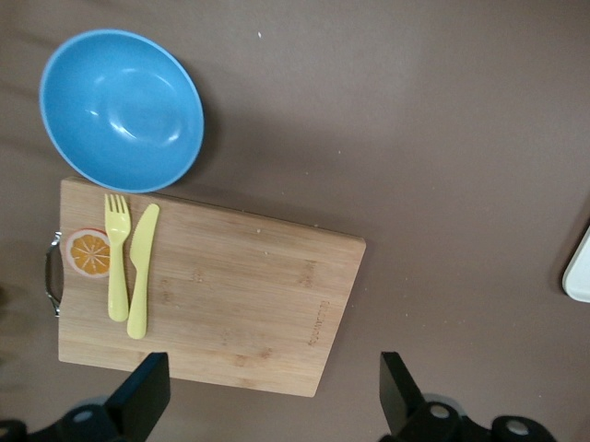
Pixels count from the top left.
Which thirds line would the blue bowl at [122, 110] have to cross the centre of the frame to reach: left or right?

Right

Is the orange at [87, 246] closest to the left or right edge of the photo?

Left

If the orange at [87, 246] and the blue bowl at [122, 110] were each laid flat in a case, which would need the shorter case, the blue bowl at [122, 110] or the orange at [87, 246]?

The orange

